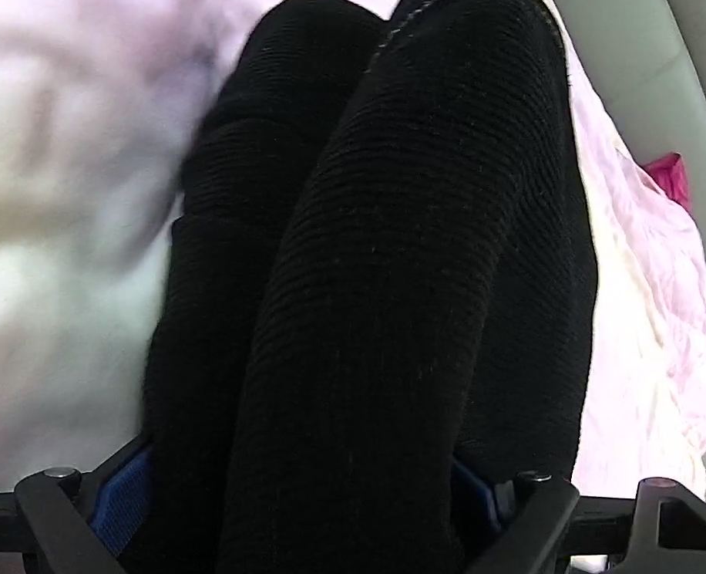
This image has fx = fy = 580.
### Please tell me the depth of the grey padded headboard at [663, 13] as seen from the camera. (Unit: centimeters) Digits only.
100.8

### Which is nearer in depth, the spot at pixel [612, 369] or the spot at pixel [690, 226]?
spot at pixel [612, 369]

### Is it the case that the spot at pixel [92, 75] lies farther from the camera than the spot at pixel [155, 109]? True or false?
false

